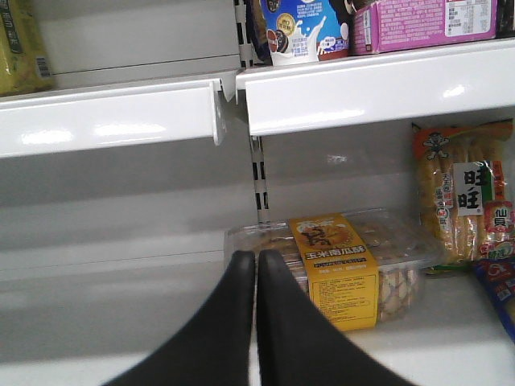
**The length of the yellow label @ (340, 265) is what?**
About 14.7 centimetres.

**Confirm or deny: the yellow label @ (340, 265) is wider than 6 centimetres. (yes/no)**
Yes.

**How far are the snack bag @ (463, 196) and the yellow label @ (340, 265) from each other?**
It comes to 21.9 centimetres.

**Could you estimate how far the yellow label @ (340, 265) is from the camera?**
Maybe 41.0 centimetres.

